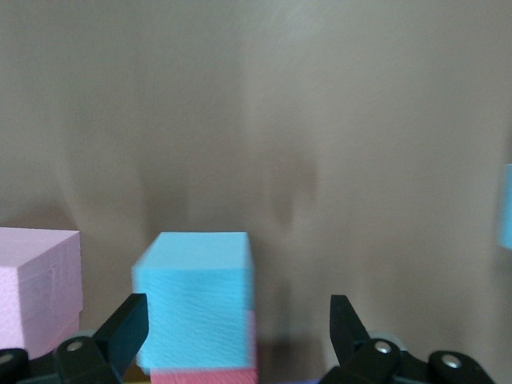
Which way, left or right in the camera's view, would the pink block at (40, 259) move if kicked on the side turned toward the light blue block at (194, 276)? -> Left
If a robot asked for the leftmost of the pink block at (40, 259) and the light blue block at (194, 276) picked the pink block at (40, 259), did it make a mistake? -> No
